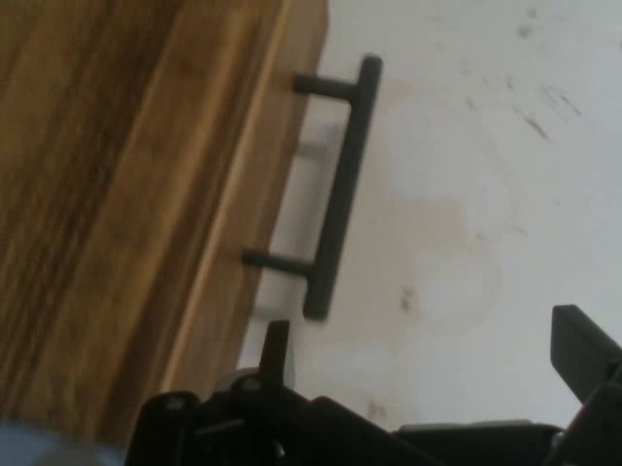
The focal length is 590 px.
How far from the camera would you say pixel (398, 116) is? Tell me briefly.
It's 44.7 centimetres away.
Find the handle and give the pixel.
(339, 189)
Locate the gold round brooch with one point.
This photo doesn't show any gold round brooch.
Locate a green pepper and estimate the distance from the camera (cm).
I can't see the green pepper here.
